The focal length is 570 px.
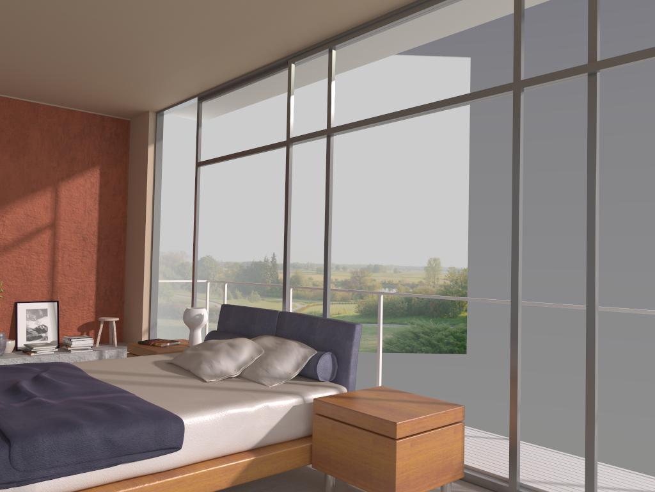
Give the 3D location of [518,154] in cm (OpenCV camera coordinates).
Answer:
(112, -54, 332)

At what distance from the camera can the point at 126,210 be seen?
7350 millimetres

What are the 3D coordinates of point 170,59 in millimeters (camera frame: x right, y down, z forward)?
(-1436, -1699, 5188)

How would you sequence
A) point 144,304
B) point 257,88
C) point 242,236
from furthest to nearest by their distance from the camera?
point 242,236
point 144,304
point 257,88

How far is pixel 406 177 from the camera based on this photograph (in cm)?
2415

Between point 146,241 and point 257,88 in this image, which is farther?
point 146,241

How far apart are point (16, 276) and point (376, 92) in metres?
19.8

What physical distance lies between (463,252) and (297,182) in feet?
25.1

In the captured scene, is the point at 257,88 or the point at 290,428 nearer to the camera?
the point at 290,428

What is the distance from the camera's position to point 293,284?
23.8 meters

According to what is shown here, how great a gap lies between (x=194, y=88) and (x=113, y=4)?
1.95 metres

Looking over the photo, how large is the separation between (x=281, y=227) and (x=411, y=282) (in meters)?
5.95

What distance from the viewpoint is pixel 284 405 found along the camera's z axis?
3188mm

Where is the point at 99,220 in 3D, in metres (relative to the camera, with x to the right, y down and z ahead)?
(-2.86, -0.33, 7.12)

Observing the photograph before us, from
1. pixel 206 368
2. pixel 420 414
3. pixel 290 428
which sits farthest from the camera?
pixel 206 368

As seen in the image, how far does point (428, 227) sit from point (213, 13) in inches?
810

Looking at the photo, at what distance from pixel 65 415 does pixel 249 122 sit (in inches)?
878

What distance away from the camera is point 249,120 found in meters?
24.0

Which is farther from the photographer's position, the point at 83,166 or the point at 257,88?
the point at 83,166

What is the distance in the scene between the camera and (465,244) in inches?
951

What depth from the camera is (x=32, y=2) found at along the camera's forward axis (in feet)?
13.4

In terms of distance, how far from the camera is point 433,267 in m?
24.1

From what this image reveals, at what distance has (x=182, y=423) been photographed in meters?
2.75
